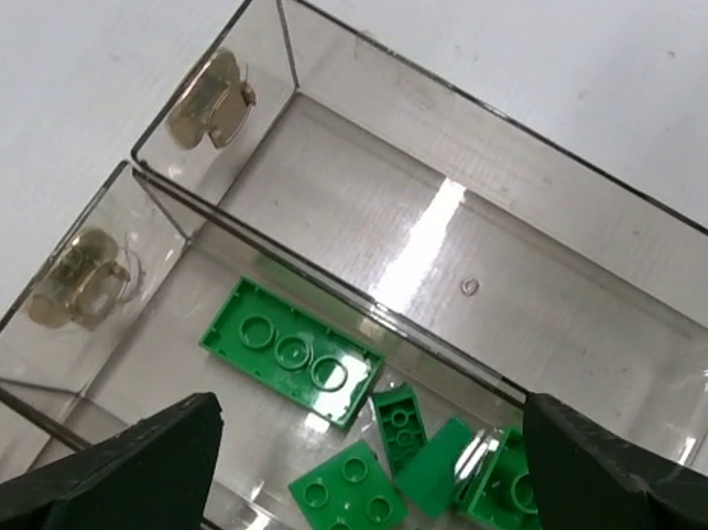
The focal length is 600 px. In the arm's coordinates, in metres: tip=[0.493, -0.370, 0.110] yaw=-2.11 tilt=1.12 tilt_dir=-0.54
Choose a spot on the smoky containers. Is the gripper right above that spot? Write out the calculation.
Smoky containers: at (584, 318)
Spot straight below the gripper: (373, 432)
Gap right in the picture ≈ 0.087 m
Gap up in the picture ≈ 0.046 m
Picture right, in the arm's axes = (cos(yaw), sin(yaw)) = (cos(-2.11), sin(-2.11)) = (-0.513, -0.858)
Picture up, in the arm's axes = (-sin(yaw), cos(yaw)) = (0.858, -0.513)
Move = gap right × picture right + gap up × picture up = 0.087 × (-0.513, -0.858) + 0.046 × (0.858, -0.513) = (-0.005, -0.098) m
Goal = tip + move = (0.493, -0.370) + (-0.005, -0.098) = (0.488, -0.468) m
Length of the move = √((-0.005)² + (-0.098)²) = 0.098 m
Lined up (within 0.02 m)? 0.098 ≥ 0.02, so no
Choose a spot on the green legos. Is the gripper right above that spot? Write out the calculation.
Green legos: at (357, 492)
Spot straight below the gripper: (373, 432)
Gap right in the picture ≈ -0.005 m
Gap up in the picture ≈ -0.023 m
Picture right, in the arm's axes = (cos(yaw), sin(yaw)) = (cos(-2.11), sin(-2.11)) = (-0.513, -0.858)
Picture up, in the arm's axes = (-sin(yaw), cos(yaw)) = (0.858, -0.513)
Move = gap right × picture right + gap up × picture up = -0.005 × (-0.513, -0.858) + (-0.023) × (0.858, -0.513) = (-0.017, 0.016) m
Goal = tip + move = (0.493, -0.370) + (-0.017, 0.016) = (0.476, -0.354) m
Length of the move = √((-0.017)² + 0.016²) = 0.023 m
Lined up (within 0.02 m)? 0.023 ≥ 0.02, so no
